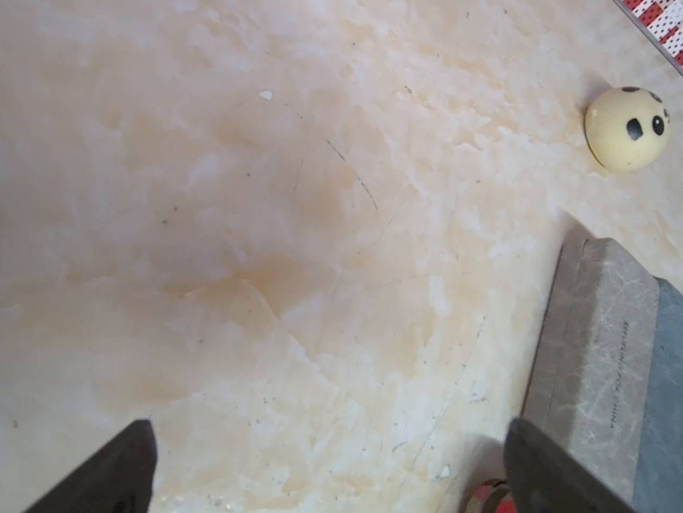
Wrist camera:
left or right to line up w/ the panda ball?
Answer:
right
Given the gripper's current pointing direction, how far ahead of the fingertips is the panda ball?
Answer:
9.4 in
